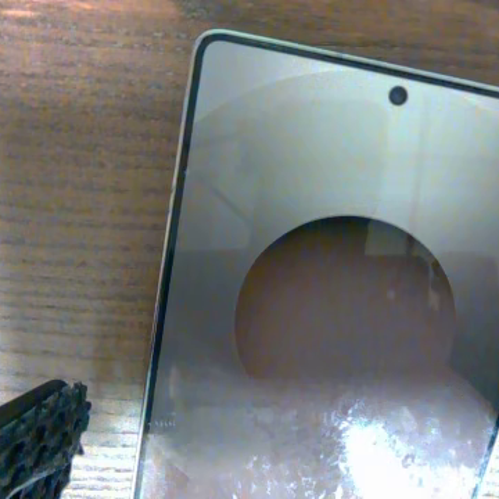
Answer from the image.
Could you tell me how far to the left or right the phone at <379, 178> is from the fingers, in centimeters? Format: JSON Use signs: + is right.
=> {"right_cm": 1.7}
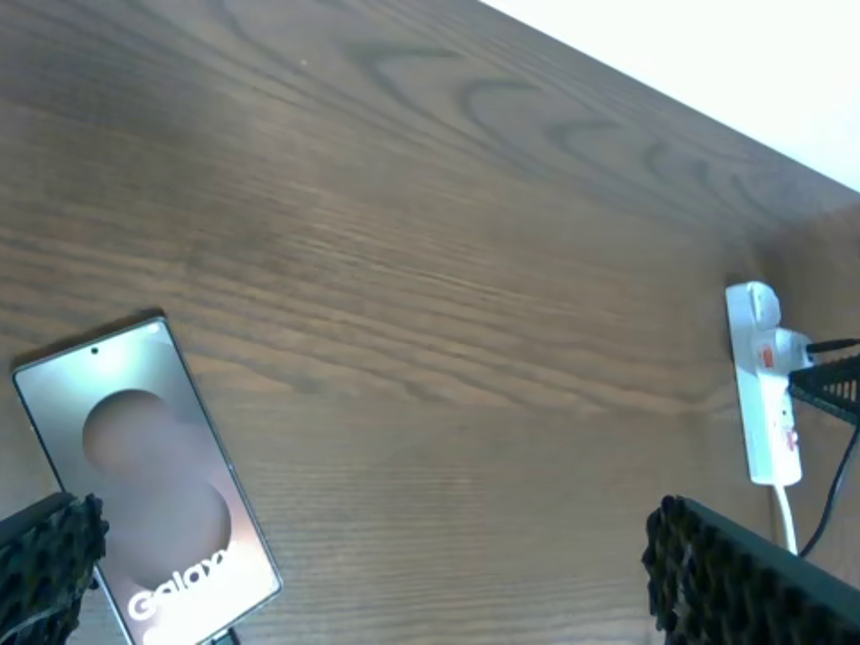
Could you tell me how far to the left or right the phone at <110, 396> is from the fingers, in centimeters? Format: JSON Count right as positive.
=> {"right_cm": -13.2}
